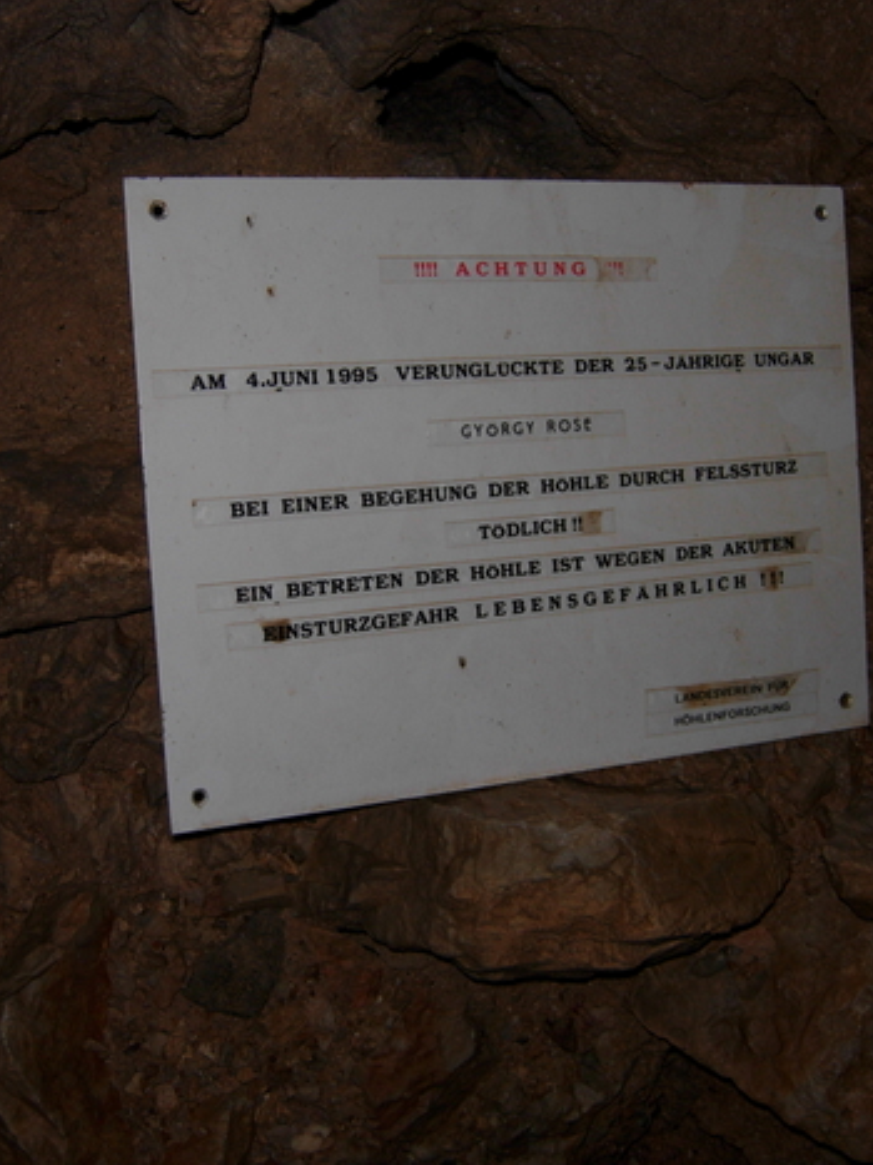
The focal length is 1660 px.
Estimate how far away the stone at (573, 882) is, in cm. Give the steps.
Edge pixels: (301, 891), (787, 869)
Real size: about 25.7 cm
Size in the image = sqrt((787 - 301)^2 + (891 - 869)^2) = 486 px
Depth = focal length * real size / size in the image = 1660 * 25.7 / 486 = 87.8 cm
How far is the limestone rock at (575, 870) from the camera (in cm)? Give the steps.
Edge pixels: (304, 891), (788, 870)
Real size: about 25.6 cm
Size in the image = sqrt((788 - 304)^2 + (891 - 870)^2) = 484 px
Depth = focal length * real size / size in the image = 1660 * 25.6 / 484 = 87.8 cm
